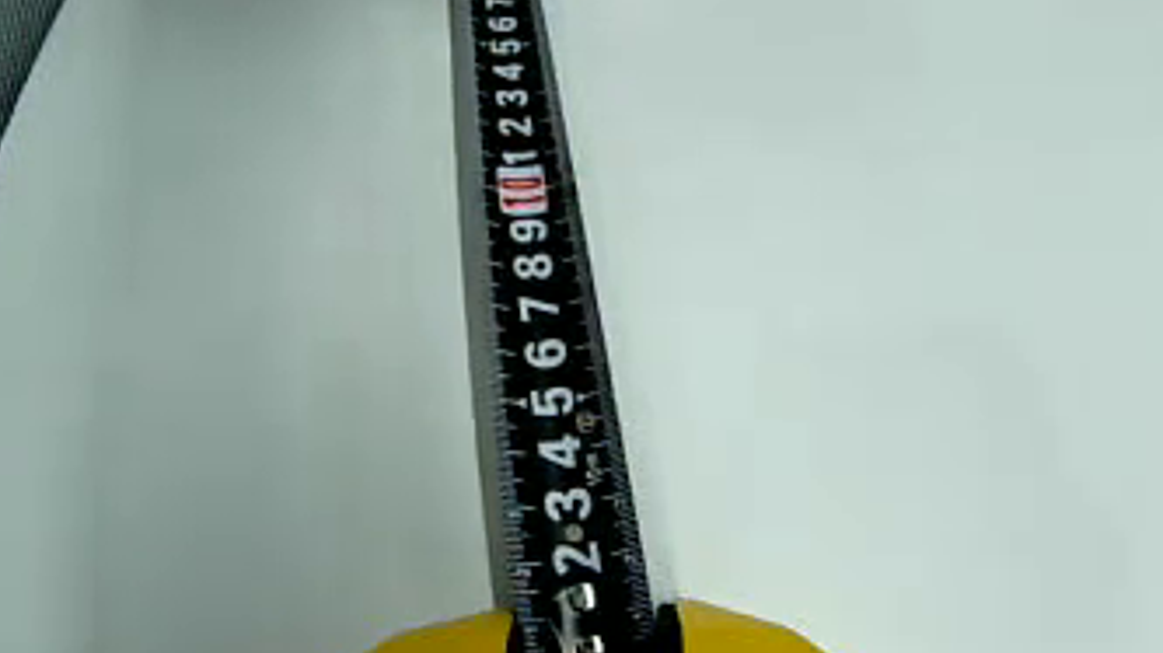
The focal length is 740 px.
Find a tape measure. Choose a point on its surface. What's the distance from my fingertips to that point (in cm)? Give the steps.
Where the fingertips would meet: pixel (618, 582), depth ≈ 12.5 cm
Tape measure: pixel (574, 577), depth ≈ 11.8 cm
Forward = object depth - fingertip depth = 11.8 - 12.5 = -0.7 cm
Right of the fingertips ≈ -0.8 cm
Down from the fingertips ≈ -0.5 cm
Straight-line distance = sqrt(forward^2 + right^2 + down^2) = sqrt((-0.7)^2 + (-0.8)^2 + (-0.5)^2) = 1.2 cm
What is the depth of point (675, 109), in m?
0.191
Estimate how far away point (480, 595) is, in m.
0.126
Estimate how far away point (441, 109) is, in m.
0.194
